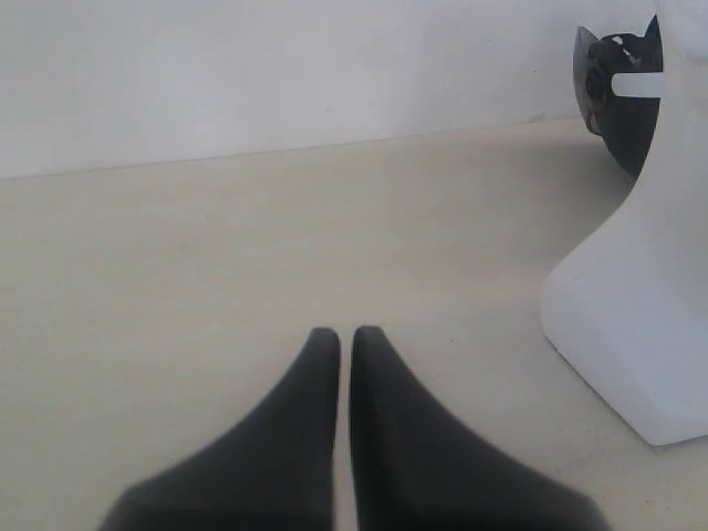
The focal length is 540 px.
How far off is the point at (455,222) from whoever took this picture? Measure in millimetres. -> The depth is 442 mm.
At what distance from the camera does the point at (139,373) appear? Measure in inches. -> 12.5 in or so.
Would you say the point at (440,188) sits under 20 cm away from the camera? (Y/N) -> N
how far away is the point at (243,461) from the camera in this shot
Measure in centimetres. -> Roughly 6.4 cm from the viewpoint.
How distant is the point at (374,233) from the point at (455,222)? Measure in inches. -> My estimate is 2.6 in.
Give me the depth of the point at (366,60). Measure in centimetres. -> Estimated at 60.1 cm.
